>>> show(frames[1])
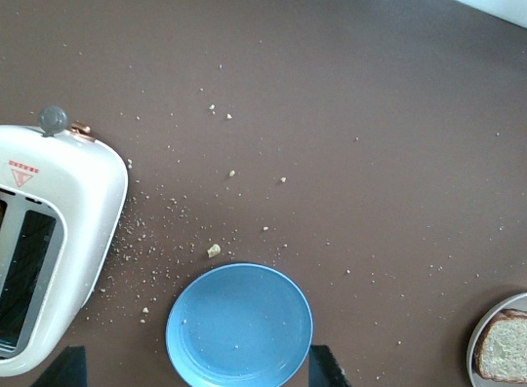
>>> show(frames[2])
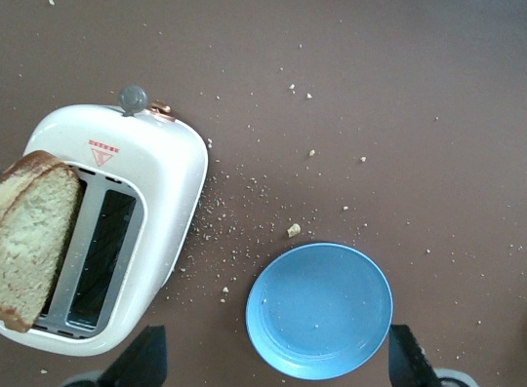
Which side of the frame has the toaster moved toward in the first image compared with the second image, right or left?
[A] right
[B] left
[B]
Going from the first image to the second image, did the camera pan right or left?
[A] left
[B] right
[A]
